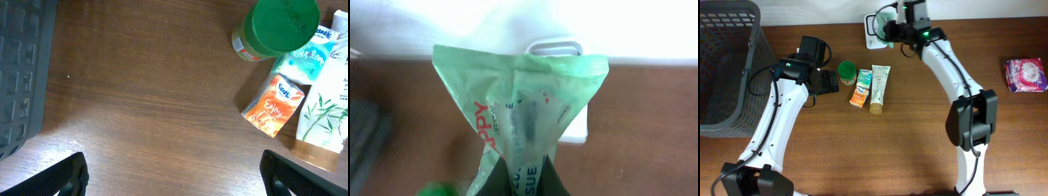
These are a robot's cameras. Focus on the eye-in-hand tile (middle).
### Check: pixel <546, 13> nearer than 400 mm to camera?
(A) Yes (B) No
A

### Pixel <399, 54> further away than pixel <392, 151>?
(A) Yes (B) No
A

### Report the depth value at pixel <372, 81>.
(A) 901 mm (B) 566 mm
B

### is pixel <412, 113> nearer to camera compared to pixel <439, 18>
(A) Yes (B) No
B

### What is the distance between the camera and pixel <386, 133>?
(A) 925 mm (B) 443 mm
B

